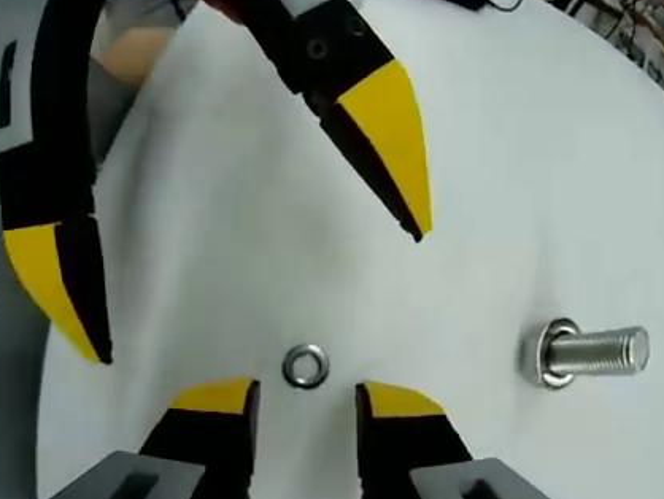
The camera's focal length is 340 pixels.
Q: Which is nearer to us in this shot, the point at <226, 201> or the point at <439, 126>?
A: the point at <226, 201>
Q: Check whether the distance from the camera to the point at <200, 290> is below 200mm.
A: yep
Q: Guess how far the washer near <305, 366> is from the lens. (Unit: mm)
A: 133mm
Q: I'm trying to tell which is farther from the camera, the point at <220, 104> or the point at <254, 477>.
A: the point at <220, 104>
